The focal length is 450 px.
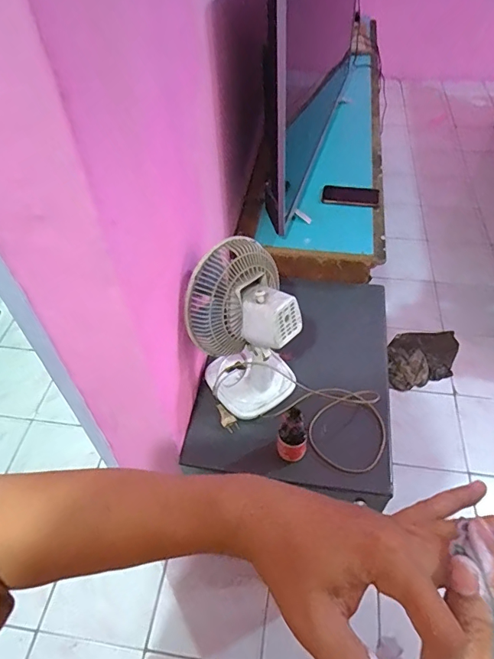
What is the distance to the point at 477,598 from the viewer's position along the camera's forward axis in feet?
0.74

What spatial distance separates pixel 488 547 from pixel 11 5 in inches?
17.25

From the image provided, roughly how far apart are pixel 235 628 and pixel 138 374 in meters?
0.87

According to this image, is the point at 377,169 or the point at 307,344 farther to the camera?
the point at 377,169

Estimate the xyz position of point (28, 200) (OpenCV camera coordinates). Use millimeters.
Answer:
(-222, -131, 455)

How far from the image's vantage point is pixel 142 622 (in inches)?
47.67

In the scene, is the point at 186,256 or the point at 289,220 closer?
the point at 186,256

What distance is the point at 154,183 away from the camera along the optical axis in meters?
0.66

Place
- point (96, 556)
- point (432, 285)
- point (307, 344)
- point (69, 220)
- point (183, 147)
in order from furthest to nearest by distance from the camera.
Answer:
point (432, 285), point (307, 344), point (183, 147), point (69, 220), point (96, 556)

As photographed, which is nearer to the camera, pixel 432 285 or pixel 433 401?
pixel 433 401

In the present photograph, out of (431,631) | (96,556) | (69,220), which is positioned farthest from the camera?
(69,220)

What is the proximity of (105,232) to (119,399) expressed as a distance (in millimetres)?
372

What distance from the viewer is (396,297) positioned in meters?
1.99

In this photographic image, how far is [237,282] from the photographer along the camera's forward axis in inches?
29.71

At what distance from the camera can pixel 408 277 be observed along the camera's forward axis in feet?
6.78

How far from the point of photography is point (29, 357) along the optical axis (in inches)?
72.38

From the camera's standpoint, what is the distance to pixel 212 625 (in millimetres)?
1200

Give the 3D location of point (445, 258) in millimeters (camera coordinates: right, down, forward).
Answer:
(956, -345, 2158)

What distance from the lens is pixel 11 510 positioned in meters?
0.31

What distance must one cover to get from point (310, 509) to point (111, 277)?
0.37m

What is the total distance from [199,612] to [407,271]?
1612mm

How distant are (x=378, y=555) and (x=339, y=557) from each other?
0.02 metres

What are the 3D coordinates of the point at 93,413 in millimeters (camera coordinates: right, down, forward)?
(-274, 151, 800)
